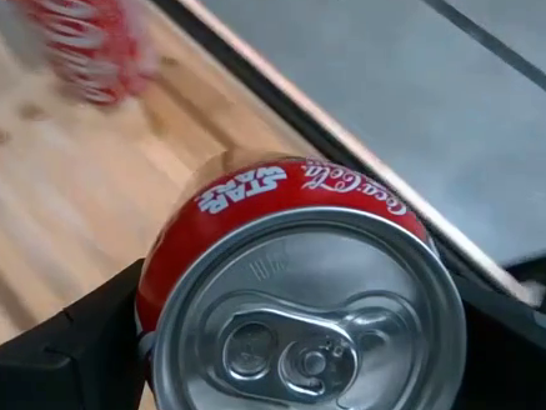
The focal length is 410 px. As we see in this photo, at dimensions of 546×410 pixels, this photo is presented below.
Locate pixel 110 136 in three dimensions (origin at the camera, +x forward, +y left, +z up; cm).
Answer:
(26.2, 10.8, 4.5)

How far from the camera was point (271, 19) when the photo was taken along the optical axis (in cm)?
160.5

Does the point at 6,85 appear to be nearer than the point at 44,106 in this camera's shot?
No

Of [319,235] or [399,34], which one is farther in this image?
[399,34]

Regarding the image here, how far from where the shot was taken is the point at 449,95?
5.066 ft

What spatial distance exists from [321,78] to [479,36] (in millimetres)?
687

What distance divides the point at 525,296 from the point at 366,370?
0.415m

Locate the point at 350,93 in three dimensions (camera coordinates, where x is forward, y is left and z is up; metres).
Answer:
(1.512, -0.284, 0.414)

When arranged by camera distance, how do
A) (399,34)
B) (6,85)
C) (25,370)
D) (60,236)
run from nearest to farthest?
(25,370)
(60,236)
(6,85)
(399,34)

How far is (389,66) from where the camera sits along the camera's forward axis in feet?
5.141

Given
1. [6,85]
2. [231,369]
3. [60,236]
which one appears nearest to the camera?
[231,369]

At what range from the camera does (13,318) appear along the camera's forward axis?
22.0 cm

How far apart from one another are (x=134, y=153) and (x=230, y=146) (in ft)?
0.206

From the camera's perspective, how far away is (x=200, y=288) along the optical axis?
2.64 inches

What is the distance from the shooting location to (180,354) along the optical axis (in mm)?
67

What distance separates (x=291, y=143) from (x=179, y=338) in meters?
0.408

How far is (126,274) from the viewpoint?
0.091 metres

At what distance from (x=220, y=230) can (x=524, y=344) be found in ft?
0.172

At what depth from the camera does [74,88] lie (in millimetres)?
238

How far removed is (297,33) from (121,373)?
5.492 ft

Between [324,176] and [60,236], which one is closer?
[324,176]

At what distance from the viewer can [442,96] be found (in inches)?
60.63

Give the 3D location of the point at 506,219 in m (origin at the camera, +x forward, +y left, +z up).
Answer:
(1.390, -0.782, -0.048)
